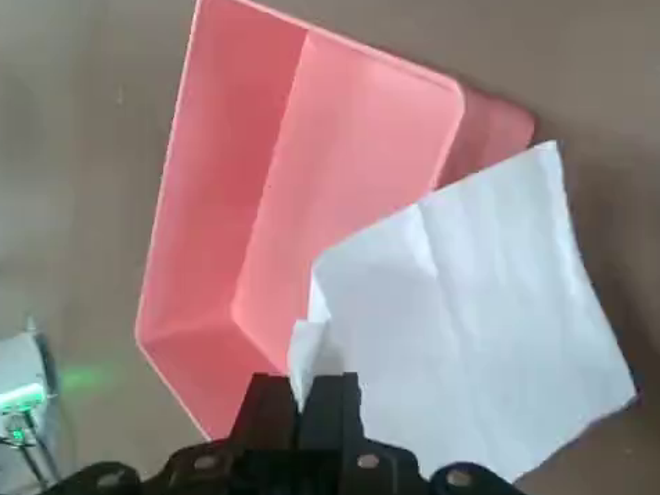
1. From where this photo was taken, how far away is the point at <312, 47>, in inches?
It's about 17.5 inches away.
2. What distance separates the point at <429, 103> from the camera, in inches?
14.5 inches, roughly.
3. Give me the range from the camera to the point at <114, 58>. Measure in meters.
0.704 meters from the camera.
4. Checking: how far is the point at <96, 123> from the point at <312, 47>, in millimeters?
approx 449 millimeters
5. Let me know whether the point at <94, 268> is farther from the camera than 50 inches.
no
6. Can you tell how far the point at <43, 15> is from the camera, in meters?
Its depth is about 0.871 meters.
